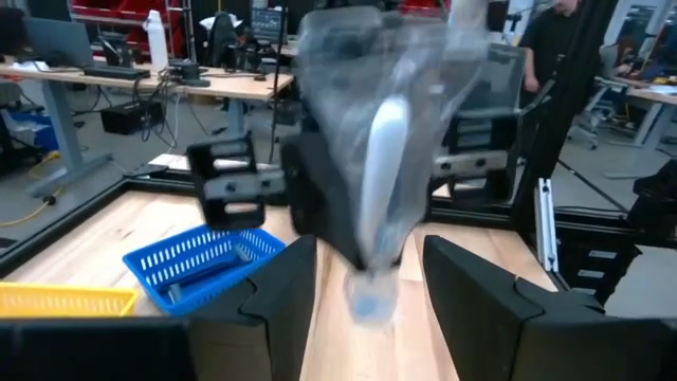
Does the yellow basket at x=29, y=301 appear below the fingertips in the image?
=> yes
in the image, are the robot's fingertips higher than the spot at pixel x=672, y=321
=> yes
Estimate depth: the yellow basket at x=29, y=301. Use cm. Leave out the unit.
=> 33.9
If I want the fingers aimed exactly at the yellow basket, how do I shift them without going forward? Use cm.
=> 32.3 to the left, 16.1 down
